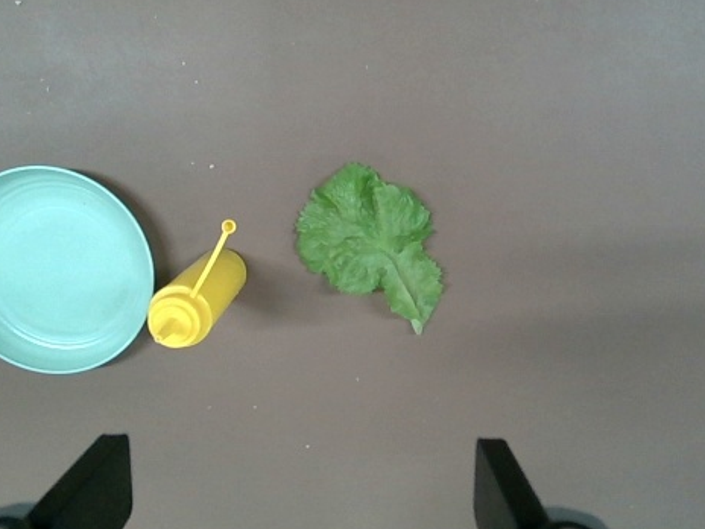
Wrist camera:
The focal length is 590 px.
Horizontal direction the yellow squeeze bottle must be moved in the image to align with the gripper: right.
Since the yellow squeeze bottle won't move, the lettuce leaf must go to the left in the image to meet it.
